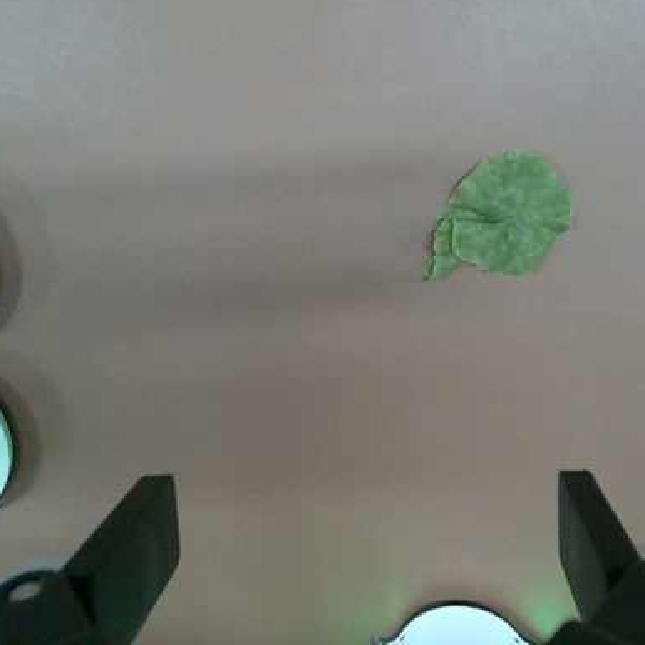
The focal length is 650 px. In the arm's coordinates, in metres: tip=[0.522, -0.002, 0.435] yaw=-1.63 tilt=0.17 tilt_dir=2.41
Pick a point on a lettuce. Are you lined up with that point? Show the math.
Lettuce: at (505, 218)
Going straight down, the gripper lands at: (448, 191)
Error right in the image ≈ 0.050 m
Error up in the image ≈ -0.023 m
Image right, in the arm's axes = (cos(yaw), sin(yaw)) = (cos(-1.63), sin(-1.63)) = (-0.059, -0.998)
Image up, in the arm's axes = (-sin(yaw), cos(yaw)) = (0.998, -0.059)
Move = error right × image right + error up × image up = 0.050 × (-0.059, -0.998) + (-0.023) × (0.998, -0.059) = (-0.026, -0.049) m
New position = tip + move = (0.522, -0.002) + (-0.026, -0.049) = (0.496, -0.051) m
Length of the move = √((-0.026)² + (-0.049)²) = 0.055 m
Lined up (within 0.02 m)? 0.055 ≥ 0.02, so no
